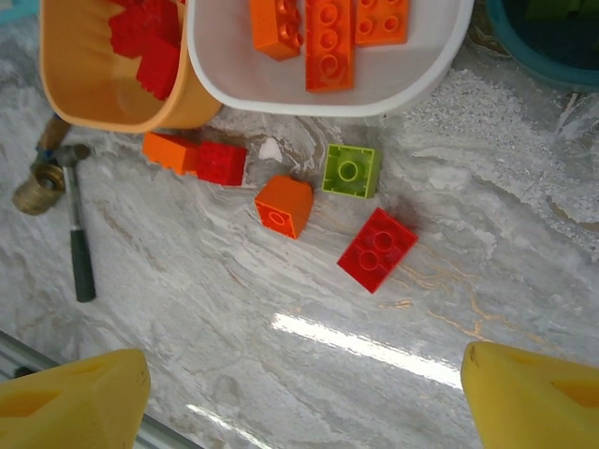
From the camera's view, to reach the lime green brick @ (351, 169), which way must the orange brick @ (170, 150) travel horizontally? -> right
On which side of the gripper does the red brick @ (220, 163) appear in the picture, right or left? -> left
